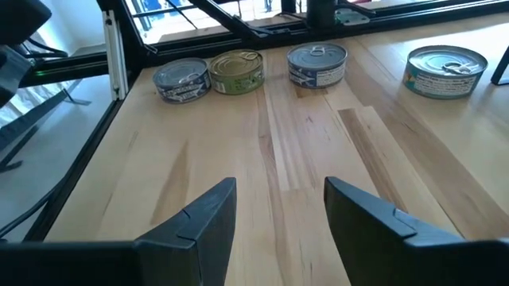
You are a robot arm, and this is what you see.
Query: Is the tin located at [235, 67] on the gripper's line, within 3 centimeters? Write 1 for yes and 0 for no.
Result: 0
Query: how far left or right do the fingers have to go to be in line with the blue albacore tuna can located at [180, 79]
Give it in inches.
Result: That's 5.0 inches left.
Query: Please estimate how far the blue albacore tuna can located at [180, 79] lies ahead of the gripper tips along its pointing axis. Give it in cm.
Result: 29.1 centimeters along the approach axis.
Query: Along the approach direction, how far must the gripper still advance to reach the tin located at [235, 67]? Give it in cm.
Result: 30.4 centimeters or so.
